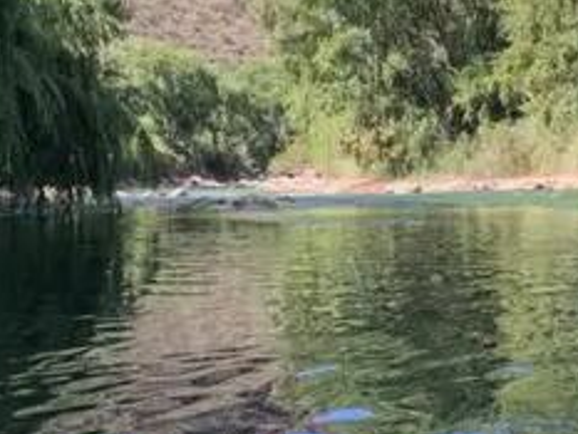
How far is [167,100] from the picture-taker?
63996 mm

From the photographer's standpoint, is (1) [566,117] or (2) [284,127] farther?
(2) [284,127]

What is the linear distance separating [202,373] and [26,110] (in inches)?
540

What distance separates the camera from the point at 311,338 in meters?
8.62

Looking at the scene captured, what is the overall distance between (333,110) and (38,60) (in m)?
34.8

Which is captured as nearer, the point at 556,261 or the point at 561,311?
the point at 561,311

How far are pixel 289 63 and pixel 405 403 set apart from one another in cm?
5303

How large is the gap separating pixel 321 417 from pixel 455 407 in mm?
571

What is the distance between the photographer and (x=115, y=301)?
11.0 meters

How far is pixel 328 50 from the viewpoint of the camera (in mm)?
54253

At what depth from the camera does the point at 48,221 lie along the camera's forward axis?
2511 cm

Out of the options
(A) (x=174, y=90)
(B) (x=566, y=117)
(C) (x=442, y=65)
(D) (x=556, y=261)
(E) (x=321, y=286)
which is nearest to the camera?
(E) (x=321, y=286)

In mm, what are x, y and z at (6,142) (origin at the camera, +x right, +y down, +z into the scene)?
(-3418, -899, 18009)

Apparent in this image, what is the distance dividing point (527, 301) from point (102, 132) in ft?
40.0

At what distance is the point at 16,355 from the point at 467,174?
41971 mm

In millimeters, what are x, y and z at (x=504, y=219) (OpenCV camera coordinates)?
(3578, 43, 24887)

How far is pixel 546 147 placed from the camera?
153ft

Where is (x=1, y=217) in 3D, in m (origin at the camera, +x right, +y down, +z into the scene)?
(-5.30, 0.00, 27.42)

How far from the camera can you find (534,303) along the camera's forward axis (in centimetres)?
1031

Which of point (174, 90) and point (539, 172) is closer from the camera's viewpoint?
point (539, 172)

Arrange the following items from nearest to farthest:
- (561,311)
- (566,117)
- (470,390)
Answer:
(470,390), (561,311), (566,117)

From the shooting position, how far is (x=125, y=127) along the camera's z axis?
23882 mm

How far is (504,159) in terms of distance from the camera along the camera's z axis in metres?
48.1
